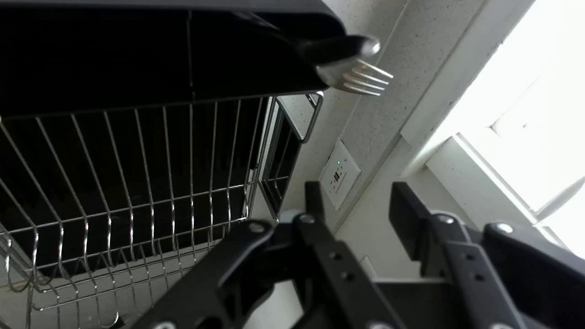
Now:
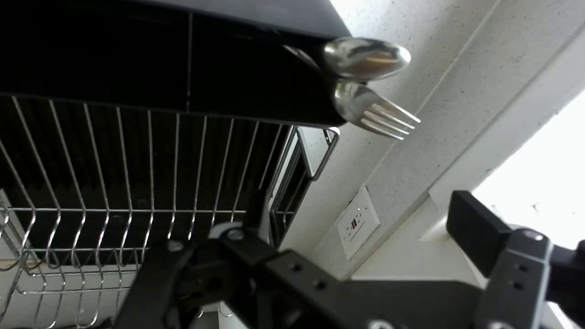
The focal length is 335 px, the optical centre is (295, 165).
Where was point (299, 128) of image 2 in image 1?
[278, 97]
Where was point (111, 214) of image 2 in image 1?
[111, 215]
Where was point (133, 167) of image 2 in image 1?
[127, 165]
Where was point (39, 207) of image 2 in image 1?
[39, 224]
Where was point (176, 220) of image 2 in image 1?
[175, 208]
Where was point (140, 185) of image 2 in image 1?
[136, 182]
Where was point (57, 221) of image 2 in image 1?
[61, 233]
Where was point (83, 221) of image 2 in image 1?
[86, 228]
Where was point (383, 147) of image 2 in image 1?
[351, 101]
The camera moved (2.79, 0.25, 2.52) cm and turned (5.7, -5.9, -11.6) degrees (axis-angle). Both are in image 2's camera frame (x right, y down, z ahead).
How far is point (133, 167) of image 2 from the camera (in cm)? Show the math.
Match in image 1: (127, 165)
Lens distortion: small
Corrected for the turn = (127, 165) rotated by (-5.7, 5.9, 11.6) degrees = (168, 168)
Disparity in x = 168 − 133 = 35 px
Pixels from centre = 168 − 295 = -127 px
Depth = (focal length × move right − pixels from centre × move ahead) ÷ disparity = (335 × 2.79 − (-127) × 2.52) ÷ 35 = (934.65 − (-320.04)) ÷ 35 = 1254.69 ÷ 35 = 35.8 cm
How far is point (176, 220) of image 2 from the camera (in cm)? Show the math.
Match in image 1: (175, 208)
Lens distortion: small
Corrected for the turn = (175, 208) rotated by (-5.7, 5.9, 11.6) degrees = (202, 219)
Disparity in x = 202 − 176 = 26 px
Pixels from centre = 202 − 295 = -93 px
Depth = (focal length × move right − pixels from centre × move ahead) ÷ disparity = (335 × 2.79 − (-93) × 2.52) ÷ 26 = (934.65 − (-234.36)) ÷ 26 = 1169.01 ÷ 26 = 45.0 cm
